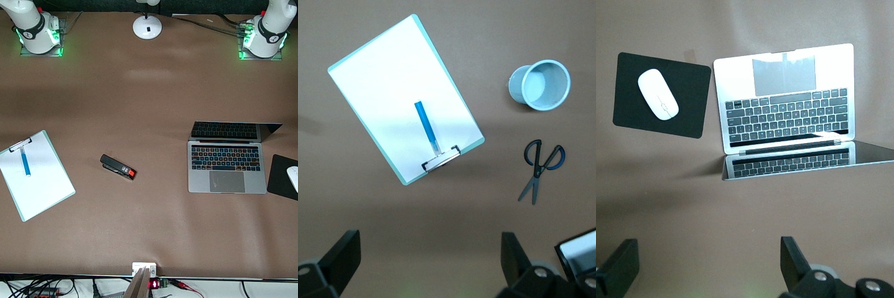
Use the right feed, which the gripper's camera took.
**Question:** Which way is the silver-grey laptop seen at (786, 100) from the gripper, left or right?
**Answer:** right

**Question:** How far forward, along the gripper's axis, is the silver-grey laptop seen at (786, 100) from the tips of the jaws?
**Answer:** ~385 millimeters

